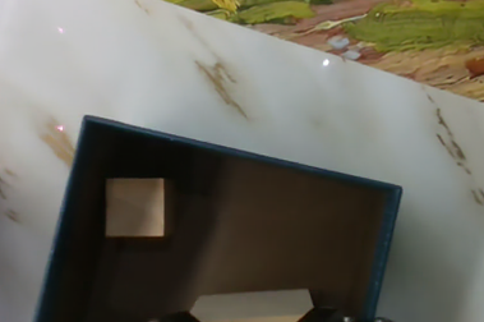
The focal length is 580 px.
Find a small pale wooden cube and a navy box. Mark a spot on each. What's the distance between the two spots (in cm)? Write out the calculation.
Small pale wooden cube: at (136, 194), depth ≈ 29.6 cm
Navy box: at (284, 222), depth ≈ 32.2 cm
Offset in the image plane ≈ 7.9 cm
Depth offset = 32.2 - 29.6 = 2.6 cm
Distance = √(offset in the image plane² + depth offset²) = √(7.9² + 2.6²) = 8.3 cm
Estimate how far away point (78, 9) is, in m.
0.333
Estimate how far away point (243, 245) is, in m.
0.322
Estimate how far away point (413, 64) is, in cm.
32.5
